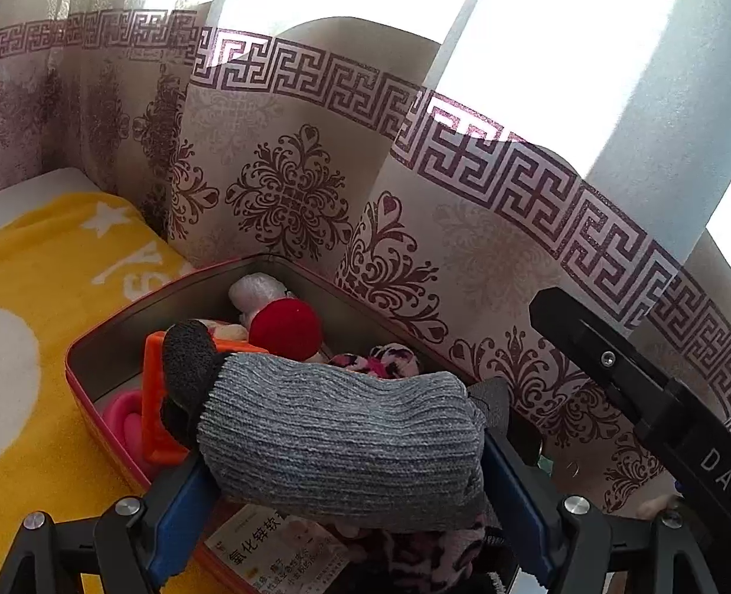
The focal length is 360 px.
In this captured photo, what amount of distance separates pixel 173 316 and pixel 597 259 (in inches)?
9.99

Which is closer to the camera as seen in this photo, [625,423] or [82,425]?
[82,425]

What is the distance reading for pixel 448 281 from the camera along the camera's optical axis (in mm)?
235

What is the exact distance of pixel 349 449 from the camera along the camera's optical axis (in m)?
0.079

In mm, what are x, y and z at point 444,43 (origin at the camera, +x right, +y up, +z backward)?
(46, 148, -169)

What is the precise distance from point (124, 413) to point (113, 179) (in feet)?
1.200

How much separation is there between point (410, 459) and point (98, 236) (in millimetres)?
377

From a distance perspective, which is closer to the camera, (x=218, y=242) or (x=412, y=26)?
(x=412, y=26)

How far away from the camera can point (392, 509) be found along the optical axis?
0.254 feet

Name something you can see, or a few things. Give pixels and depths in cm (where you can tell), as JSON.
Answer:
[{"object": "open red tin box", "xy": [78, 383]}, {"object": "orange block", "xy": [153, 388], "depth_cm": 12.4}, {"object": "rolled grey sock", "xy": [341, 436], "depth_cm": 8.1}, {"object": "patterned curtain", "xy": [288, 195], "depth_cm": 33.8}, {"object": "red ball", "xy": [286, 327], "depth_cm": 19.3}]

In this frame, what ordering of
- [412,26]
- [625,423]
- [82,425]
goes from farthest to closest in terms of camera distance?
[625,423], [412,26], [82,425]

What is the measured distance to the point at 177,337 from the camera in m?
0.102

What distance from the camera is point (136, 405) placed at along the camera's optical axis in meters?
0.160

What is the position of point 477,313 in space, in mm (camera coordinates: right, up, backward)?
(76, -10, -236)

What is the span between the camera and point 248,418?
81mm

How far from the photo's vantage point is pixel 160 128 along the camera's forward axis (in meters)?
0.352

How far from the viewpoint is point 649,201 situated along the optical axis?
13.5 cm

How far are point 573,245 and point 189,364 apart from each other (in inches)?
7.54
